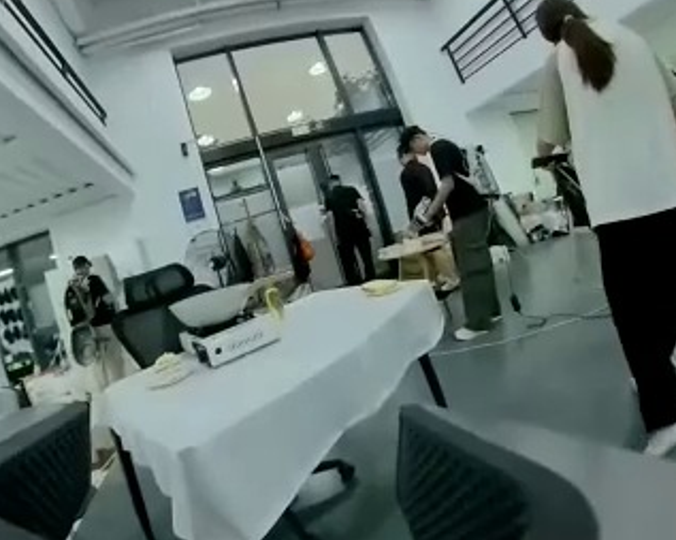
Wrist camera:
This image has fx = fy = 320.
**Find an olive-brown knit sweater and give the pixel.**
I don't see an olive-brown knit sweater.

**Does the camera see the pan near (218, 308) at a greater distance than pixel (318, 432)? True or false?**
true

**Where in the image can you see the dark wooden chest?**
The camera can't see the dark wooden chest from here.

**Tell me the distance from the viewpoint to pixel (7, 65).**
1.000m

